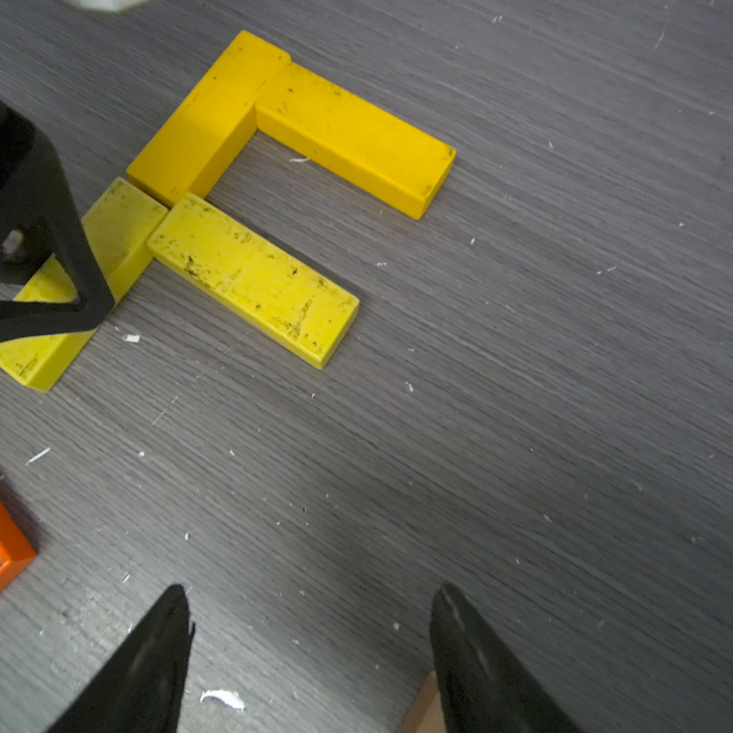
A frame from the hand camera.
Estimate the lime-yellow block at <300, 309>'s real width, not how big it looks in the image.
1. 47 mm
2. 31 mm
2.
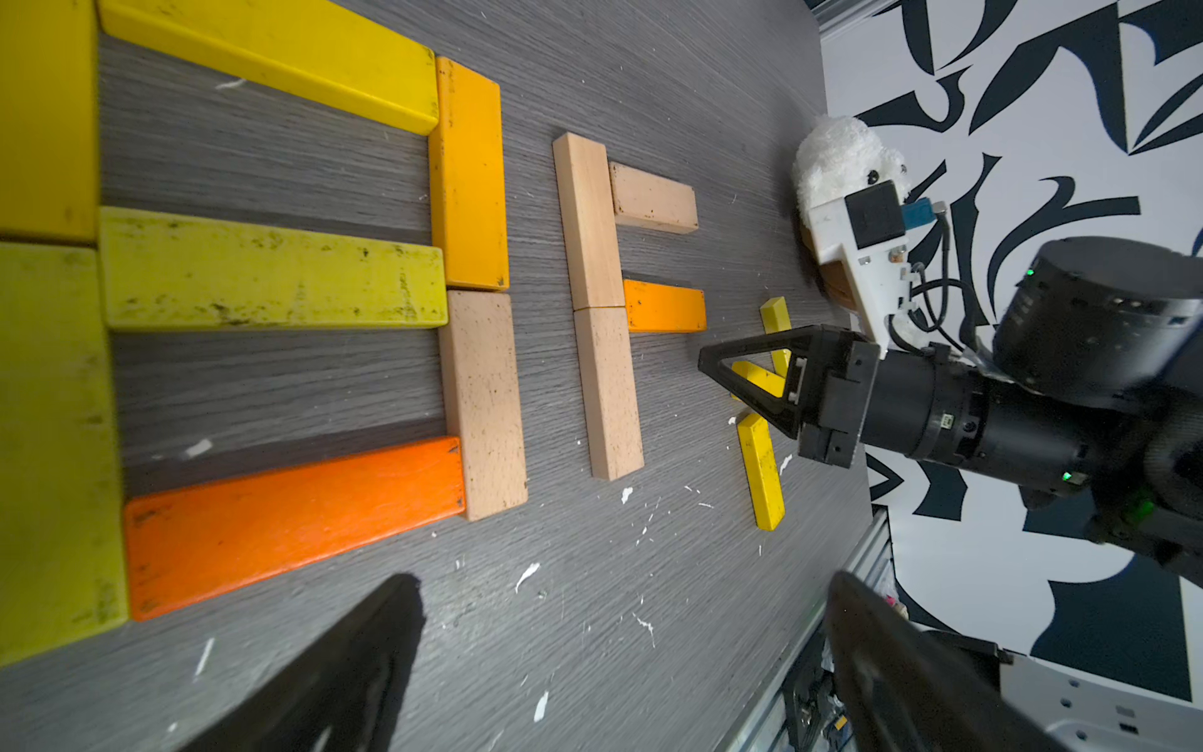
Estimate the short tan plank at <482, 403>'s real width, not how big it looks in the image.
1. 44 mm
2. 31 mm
2.
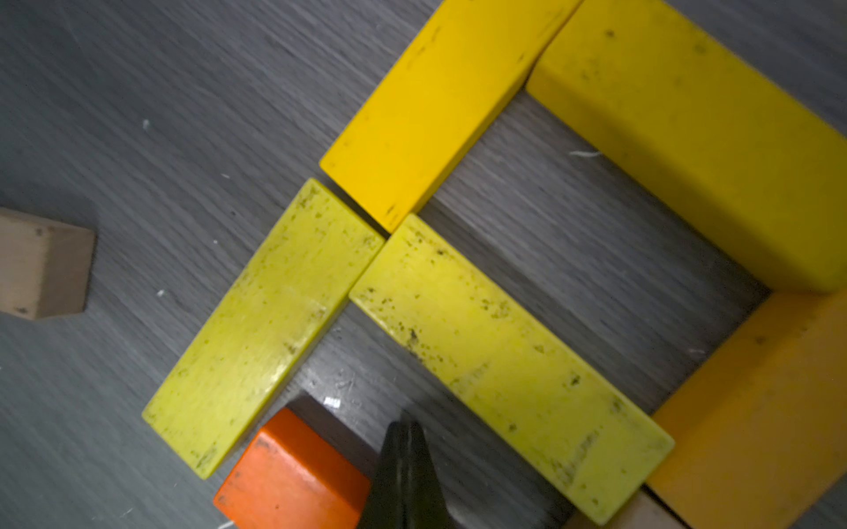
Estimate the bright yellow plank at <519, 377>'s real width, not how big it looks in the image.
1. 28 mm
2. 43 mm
1.
